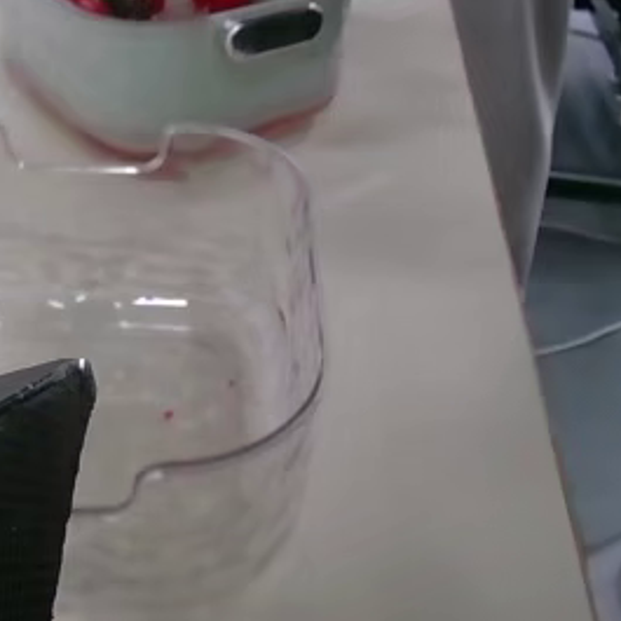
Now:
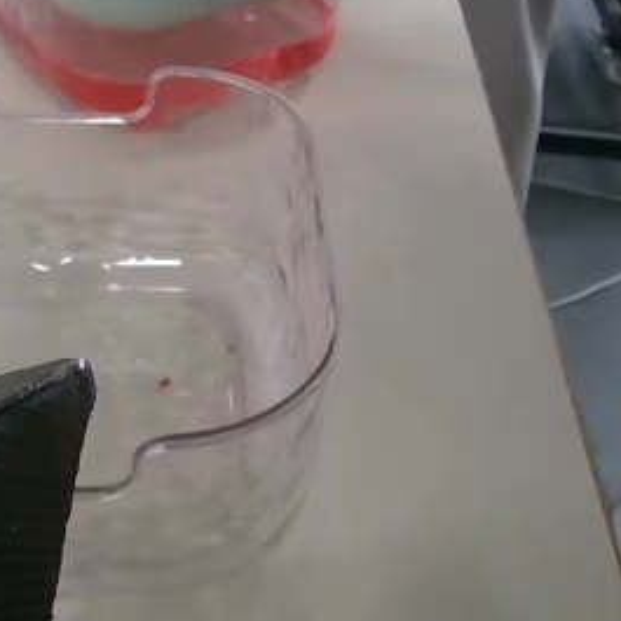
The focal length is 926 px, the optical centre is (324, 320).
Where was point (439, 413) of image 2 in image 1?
[424, 451]
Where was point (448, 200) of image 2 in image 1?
[443, 249]
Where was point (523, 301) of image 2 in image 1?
[509, 347]
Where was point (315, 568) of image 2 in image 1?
[301, 592]
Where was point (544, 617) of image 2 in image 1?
out of view
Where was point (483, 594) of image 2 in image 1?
out of view
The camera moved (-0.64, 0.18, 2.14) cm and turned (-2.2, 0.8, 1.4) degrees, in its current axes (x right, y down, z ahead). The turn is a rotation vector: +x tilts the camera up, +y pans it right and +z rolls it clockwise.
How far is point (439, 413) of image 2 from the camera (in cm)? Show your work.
In image 1: (424, 451)
Lens distortion: small
Without the rotation = (424, 451) rotated by (2.2, -0.8, -1.4) degrees = (413, 412)
Shift in x = 413 − 439 = -26 px
Pixels from centre = 413 − 324 = 89 px
Depth = (focal length × move right − pixels from centre × move ahead) ÷ shift = (926 × (-0.64) − 89 × 2.14) ÷ (-26) = (-592.64 − 190.46) ÷ (-26) = -783.1 ÷ (-26) = 30.1 cm
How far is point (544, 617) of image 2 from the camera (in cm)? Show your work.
In image 1: out of view, so can't triangulate
Depth ≈ 24.8 cm
